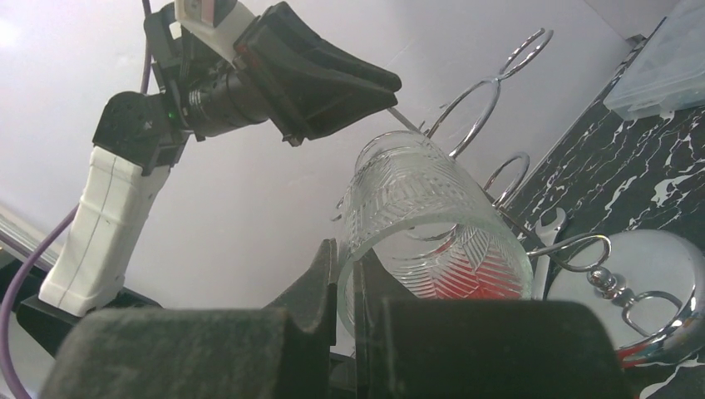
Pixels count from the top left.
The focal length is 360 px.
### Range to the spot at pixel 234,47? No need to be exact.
27 cm

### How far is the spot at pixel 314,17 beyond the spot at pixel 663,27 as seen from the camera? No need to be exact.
17 cm

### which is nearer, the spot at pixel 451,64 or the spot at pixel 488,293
the spot at pixel 488,293

